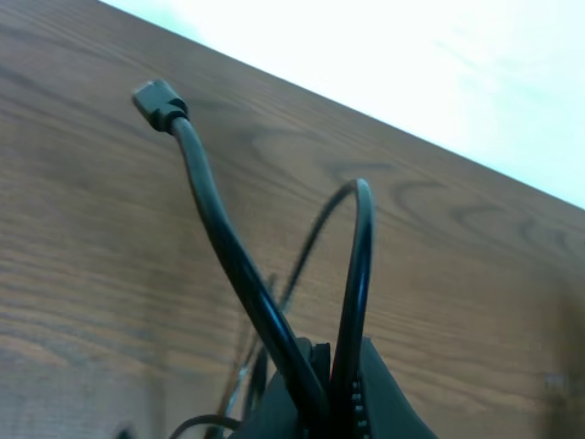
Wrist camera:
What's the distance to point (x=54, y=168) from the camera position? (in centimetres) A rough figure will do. ~37 cm.
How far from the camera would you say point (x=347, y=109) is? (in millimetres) ~523 mm.
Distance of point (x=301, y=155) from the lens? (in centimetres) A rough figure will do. ~47 cm.
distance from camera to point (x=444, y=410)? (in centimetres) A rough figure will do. ~43 cm.
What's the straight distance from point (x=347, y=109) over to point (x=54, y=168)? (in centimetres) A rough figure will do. ~34 cm.
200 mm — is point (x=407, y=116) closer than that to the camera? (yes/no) No.
